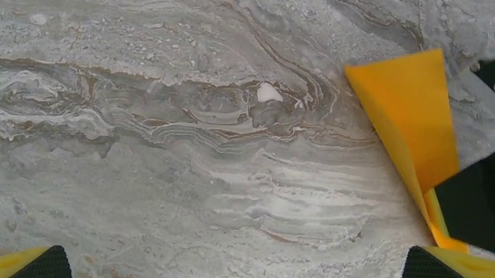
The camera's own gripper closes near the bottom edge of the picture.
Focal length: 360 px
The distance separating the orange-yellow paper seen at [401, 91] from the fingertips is 28 cm.
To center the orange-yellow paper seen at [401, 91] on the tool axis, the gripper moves 15 cm to the right and 3 cm down.
